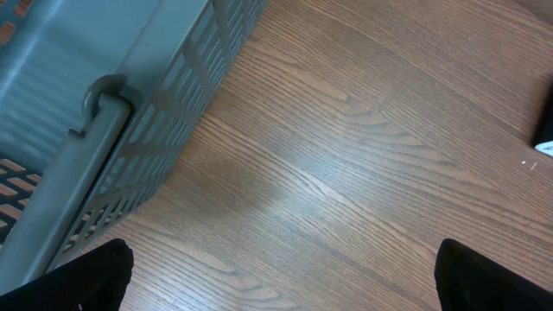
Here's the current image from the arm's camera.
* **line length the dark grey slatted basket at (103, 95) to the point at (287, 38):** 32.8 centimeters
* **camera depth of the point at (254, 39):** 38.5 centimeters
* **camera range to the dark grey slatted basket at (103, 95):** 10.3 centimeters
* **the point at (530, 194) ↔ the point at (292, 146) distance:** 36.0 centimeters
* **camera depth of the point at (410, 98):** 40.0 centimeters
